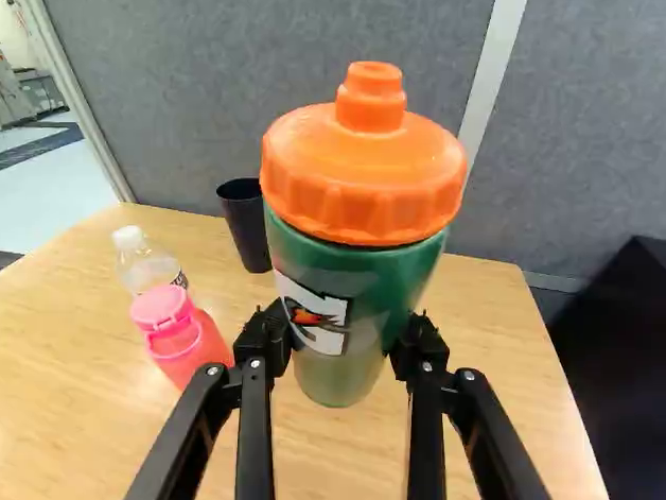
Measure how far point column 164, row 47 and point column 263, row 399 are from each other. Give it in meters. ~0.654 m.
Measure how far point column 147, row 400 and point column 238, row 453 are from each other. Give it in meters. ~0.350 m.
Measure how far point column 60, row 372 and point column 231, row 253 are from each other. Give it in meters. ~0.319 m.
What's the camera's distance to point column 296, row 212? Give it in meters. ~0.069 m.
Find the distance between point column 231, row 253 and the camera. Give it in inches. ~22.5 in.
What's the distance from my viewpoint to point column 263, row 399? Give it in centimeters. ~10.7 cm.
